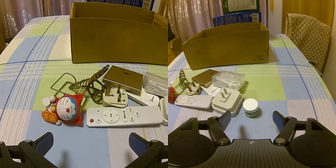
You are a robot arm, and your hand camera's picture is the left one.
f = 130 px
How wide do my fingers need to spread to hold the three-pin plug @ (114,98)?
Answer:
50 mm
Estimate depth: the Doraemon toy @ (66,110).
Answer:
200 mm
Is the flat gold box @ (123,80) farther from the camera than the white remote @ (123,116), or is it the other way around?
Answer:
The flat gold box
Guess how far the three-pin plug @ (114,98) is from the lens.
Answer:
251 mm
